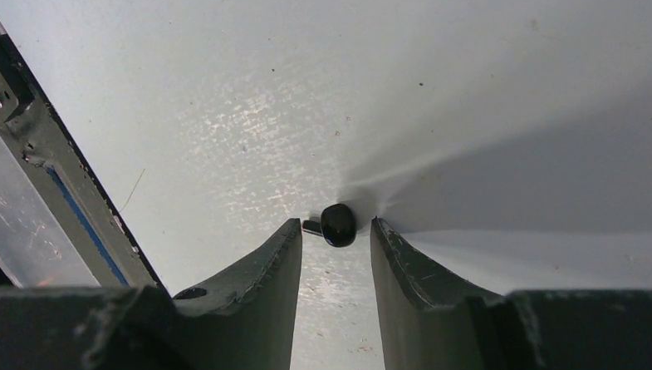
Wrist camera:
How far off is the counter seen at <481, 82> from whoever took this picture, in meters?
Maybe 0.104 meters.
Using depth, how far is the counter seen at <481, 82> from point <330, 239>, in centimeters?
approx 8.8 centimeters
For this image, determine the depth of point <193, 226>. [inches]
It's roughly 9.1 inches from the lens.
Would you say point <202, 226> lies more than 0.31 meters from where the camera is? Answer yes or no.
No.
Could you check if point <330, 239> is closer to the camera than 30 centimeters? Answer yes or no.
Yes.
